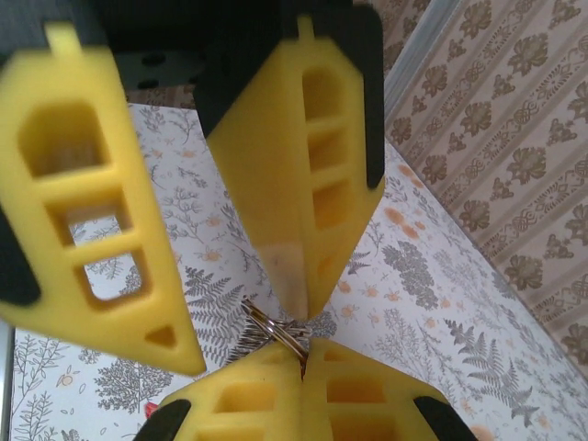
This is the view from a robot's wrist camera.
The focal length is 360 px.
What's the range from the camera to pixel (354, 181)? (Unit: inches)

I'd say 3.2 in.

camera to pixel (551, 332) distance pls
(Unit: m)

Depth: 0.618 m.

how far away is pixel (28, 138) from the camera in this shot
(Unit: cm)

I'd estimate 5.1 cm.

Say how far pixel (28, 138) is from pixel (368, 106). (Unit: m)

It's about 0.064 m.

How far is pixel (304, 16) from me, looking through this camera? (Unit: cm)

Depth: 6.7 cm.

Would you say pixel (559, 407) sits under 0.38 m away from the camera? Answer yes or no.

No

